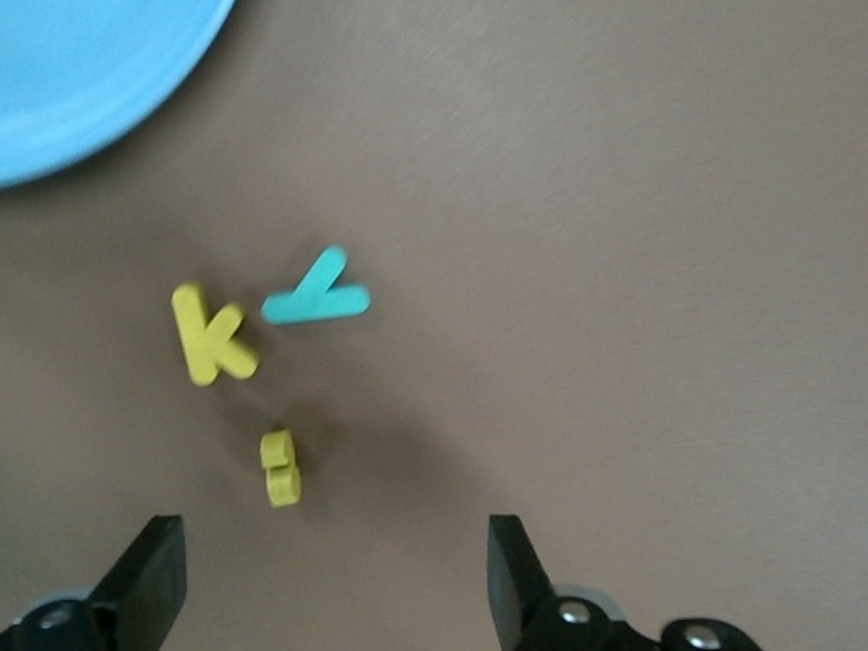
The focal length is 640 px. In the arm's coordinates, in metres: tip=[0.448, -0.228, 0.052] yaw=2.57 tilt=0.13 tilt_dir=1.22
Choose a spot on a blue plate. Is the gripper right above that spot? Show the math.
Blue plate: at (22, 28)
Going straight down, the gripper lands at: (341, 436)
Gap right in the image ≈ -0.093 m
Gap up in the image ≈ 0.137 m
Image right, in the arm's axes = (cos(yaw), sin(yaw)) = (cos(2.57), sin(2.57)) = (-0.841, 0.541)
Image up, in the arm's axes = (-sin(yaw), cos(yaw)) = (-0.541, -0.841)
Move = gap right * image right + gap up * image up = -0.093 * (-0.841, 0.541) + 0.137 * (-0.541, -0.841) = (0.004, -0.166) m
Target = tip + move = (0.448, -0.228) + (0.004, -0.166) = (0.452, -0.394) m
Length of the move = sqrt(0.004^2 + (-0.166)^2) = 0.166 m
Lined up (within 0.02 m)? 0.166 >= 0.02, so no
